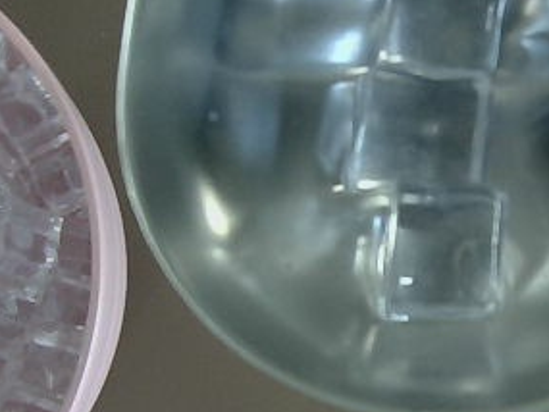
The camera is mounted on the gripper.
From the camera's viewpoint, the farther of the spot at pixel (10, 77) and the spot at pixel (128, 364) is the spot at pixel (128, 364).
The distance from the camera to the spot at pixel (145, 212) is 13 centimeters.
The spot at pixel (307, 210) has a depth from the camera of 14 centimeters.
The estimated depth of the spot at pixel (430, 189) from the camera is 13 centimeters.
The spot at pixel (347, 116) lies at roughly 14 centimeters from the camera.
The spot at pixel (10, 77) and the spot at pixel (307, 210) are 17 centimeters apart.
